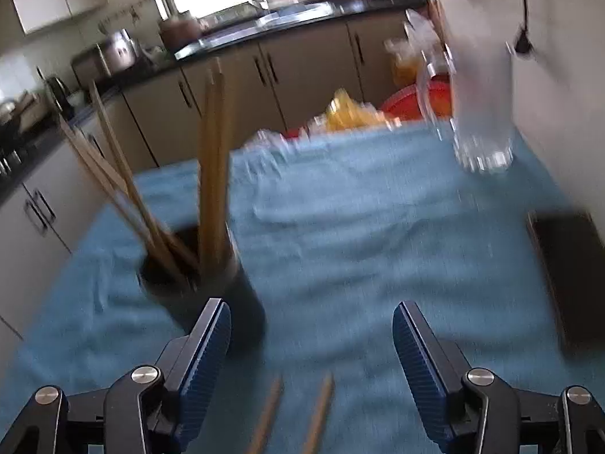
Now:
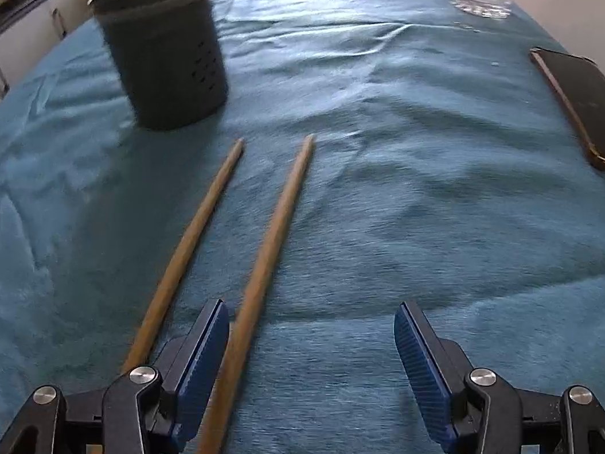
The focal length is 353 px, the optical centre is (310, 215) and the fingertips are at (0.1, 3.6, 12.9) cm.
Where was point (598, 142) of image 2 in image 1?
[573, 330]
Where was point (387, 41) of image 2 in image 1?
[396, 246]
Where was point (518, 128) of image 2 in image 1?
[500, 336]
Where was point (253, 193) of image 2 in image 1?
[294, 421]
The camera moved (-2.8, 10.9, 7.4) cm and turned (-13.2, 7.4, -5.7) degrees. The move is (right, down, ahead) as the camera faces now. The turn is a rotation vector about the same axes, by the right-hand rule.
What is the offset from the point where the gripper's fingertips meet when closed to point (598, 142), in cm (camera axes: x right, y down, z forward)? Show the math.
Same point in image 1: (573, 330)
Lens distortion: too large to triangulate
Depth by eye ≈ 18.1 cm
Right of the camera ≈ 20.1 cm
Down from the camera ≈ -5.1 cm
From the fingertips = (right, down, depth) - fingertips = (20.1, -5.1, 18.1) - (0.1, 3.6, 12.9) = (20.0, -8.7, 5.2) cm
Would closing now pinch that exact spot? no
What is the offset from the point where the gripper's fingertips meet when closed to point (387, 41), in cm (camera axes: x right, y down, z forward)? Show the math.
Same point in image 1: (396, 246)
Lens distortion: too large to triangulate
Depth by eye ≈ 28.1 cm
Right of the camera ≈ 6.9 cm
Down from the camera ≈ -15.5 cm
From the fingertips = (right, down, depth) - fingertips = (6.9, -15.5, 28.1) - (0.1, 3.6, 12.9) = (6.8, -19.1, 15.2) cm
Would closing now pinch that exact spot? no
